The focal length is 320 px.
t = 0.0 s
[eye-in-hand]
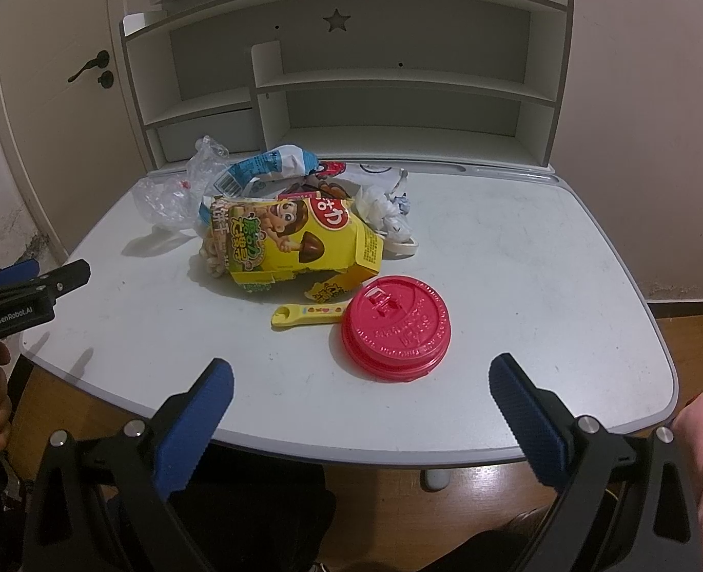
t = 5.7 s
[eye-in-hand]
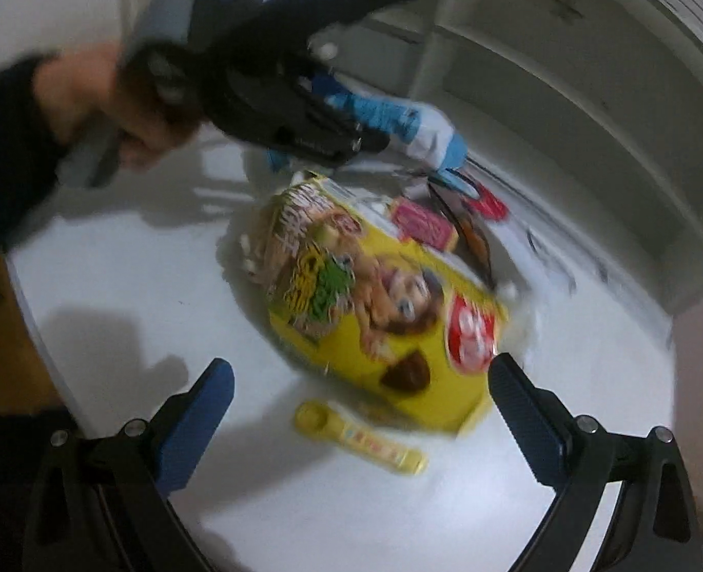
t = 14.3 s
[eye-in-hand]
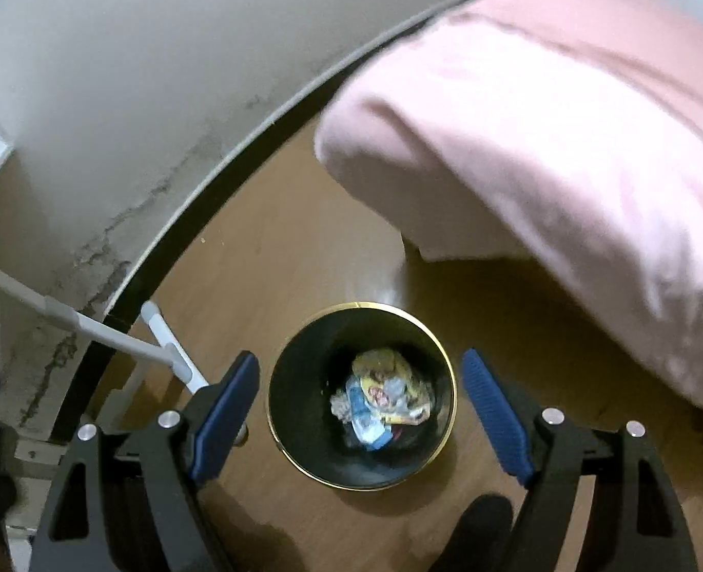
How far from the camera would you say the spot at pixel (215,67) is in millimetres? 626 mm
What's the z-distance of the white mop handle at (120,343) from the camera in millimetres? 504 mm
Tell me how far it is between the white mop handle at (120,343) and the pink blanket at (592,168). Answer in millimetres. 767 mm
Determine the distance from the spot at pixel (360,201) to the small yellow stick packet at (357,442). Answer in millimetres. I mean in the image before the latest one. 130 mm
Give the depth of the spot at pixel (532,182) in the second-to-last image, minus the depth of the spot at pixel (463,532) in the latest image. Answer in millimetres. -74 mm
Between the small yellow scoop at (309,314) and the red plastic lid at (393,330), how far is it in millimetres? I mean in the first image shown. 69 mm
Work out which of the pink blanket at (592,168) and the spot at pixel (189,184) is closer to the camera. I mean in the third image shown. The pink blanket at (592,168)
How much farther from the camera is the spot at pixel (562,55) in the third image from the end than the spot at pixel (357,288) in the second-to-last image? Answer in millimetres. 159 mm
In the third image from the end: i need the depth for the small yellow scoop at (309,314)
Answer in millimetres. 246 mm
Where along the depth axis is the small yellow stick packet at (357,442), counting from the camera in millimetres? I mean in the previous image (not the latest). 152 mm
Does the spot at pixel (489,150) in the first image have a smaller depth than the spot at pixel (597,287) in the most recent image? Nope
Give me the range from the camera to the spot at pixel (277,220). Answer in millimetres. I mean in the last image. 819 mm
